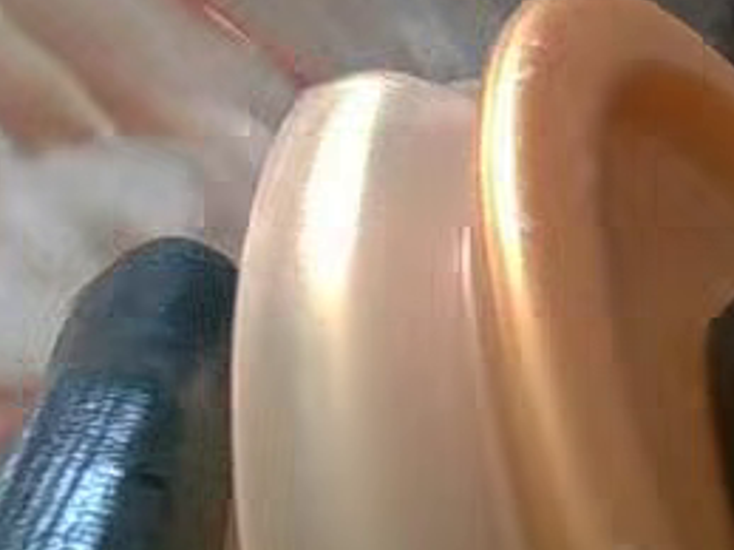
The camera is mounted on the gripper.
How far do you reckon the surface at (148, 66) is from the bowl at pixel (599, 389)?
133 mm.
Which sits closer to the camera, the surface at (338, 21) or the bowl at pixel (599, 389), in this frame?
The bowl at pixel (599, 389).
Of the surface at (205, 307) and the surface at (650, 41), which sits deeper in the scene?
The surface at (650, 41).
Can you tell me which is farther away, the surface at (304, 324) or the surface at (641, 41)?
The surface at (641, 41).
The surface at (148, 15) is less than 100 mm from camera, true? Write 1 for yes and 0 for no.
0
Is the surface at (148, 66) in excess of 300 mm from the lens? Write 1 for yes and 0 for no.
0
